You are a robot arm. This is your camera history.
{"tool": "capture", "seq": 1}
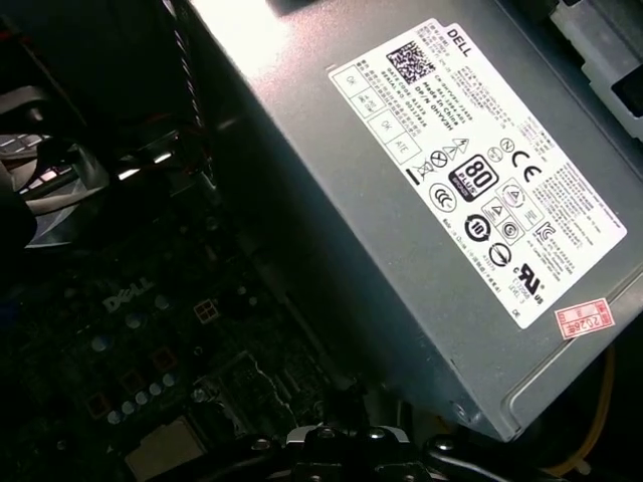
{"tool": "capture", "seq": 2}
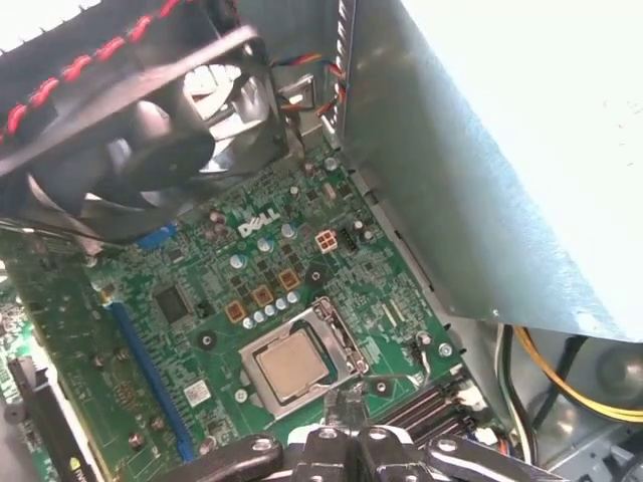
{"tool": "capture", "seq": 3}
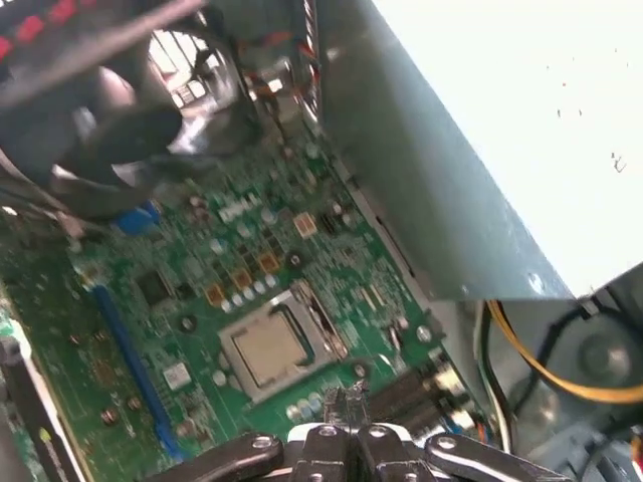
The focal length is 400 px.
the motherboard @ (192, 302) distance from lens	24 centimeters
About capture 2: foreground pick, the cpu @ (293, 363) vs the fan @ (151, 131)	the fan
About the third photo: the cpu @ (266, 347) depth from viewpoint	23 centimeters
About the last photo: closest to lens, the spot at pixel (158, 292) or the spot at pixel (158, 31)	the spot at pixel (158, 31)
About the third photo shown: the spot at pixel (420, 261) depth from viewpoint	22 centimeters
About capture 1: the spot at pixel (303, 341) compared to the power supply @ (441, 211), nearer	the power supply @ (441, 211)
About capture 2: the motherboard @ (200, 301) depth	24 centimeters
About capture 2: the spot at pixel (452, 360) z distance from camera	23 centimeters
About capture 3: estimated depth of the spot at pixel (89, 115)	14 centimeters
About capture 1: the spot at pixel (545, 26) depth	11 centimeters
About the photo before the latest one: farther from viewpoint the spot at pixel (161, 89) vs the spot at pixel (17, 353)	the spot at pixel (17, 353)
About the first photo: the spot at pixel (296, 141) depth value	9 centimeters
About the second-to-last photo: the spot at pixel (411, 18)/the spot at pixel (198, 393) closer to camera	the spot at pixel (411, 18)
